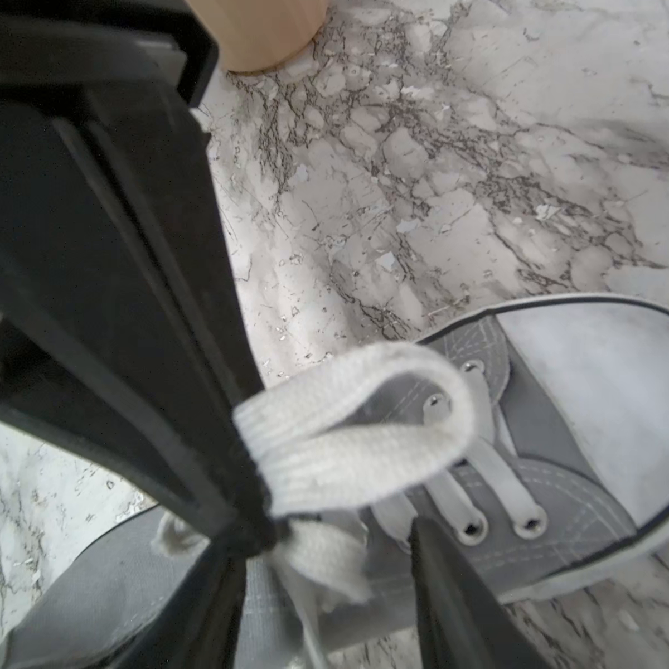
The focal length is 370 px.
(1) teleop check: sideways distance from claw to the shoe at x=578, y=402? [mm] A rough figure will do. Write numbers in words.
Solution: seventy-six millimetres to the right
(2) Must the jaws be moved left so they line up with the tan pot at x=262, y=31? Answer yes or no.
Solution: yes
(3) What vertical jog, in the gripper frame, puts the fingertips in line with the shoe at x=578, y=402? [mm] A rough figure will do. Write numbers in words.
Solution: twenty-one millimetres up
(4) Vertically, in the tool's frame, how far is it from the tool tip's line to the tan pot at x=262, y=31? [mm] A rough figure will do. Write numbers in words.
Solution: one hundred forty-eight millimetres up
